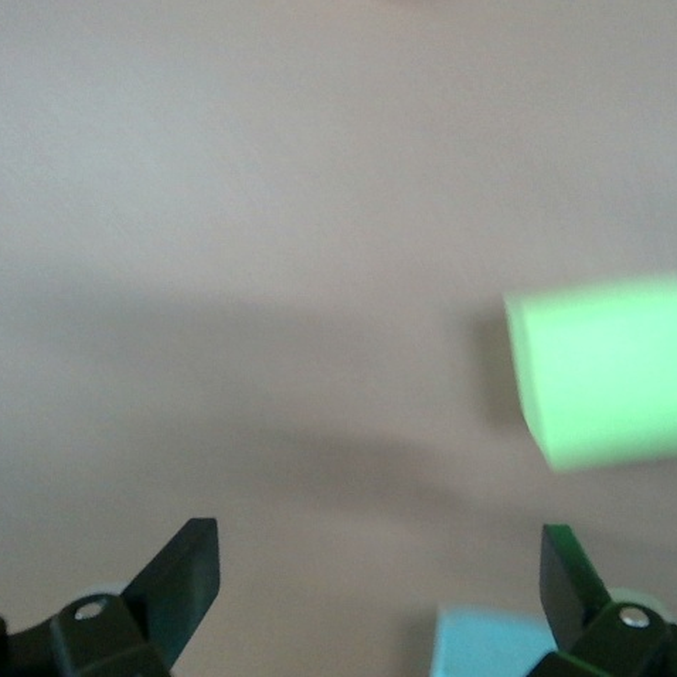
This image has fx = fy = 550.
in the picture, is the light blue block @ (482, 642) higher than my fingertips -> No.
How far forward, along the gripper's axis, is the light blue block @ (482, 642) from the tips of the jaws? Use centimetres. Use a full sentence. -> Only counting the approach direction, the light blue block @ (482, 642) is forward of the fingertip plane by 11.3 cm.
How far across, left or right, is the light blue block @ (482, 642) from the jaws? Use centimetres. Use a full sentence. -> To line the gripper up with the light blue block @ (482, 642), it needs to move 4.5 cm to the right.
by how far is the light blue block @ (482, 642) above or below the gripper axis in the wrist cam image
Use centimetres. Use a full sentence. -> In the tool frame, the up-or-down offset from the tool line to the light blue block @ (482, 642) is 10.5 cm down.
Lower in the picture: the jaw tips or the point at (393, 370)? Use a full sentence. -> In the picture, the jaw tips appear lower than the point at (393, 370).
